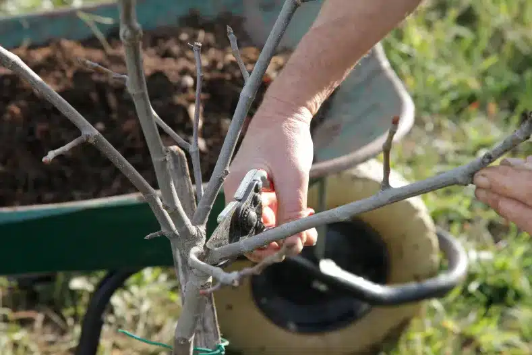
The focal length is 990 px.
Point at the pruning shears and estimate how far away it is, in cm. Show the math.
Location: (242, 212)
Endpoints: (216, 265), (265, 171)
Size in pixels = sqrt((265 - 216)**2 + (265 - 171)**2) = 106 px
Real size ~ 9.9 cm
Distance from the camera = focal length * real size / size in pixels = 990 * 9.9 / 106 = 92.5 cm
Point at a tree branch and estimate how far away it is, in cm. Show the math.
Location: (197, 120)
Endpoints: (197, 42), (198, 201)
Size in pixels = sqrt((198 - 197)**2 + (201 - 42)**2) = 159 px
Real size ~ 14.2 cm
Distance from the camera = focal length * real size / size in pixels = 990 * 14.2 / 159 = 88.4 cm
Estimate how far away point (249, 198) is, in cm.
93.2
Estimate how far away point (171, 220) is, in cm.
82.7
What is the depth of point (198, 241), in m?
0.83
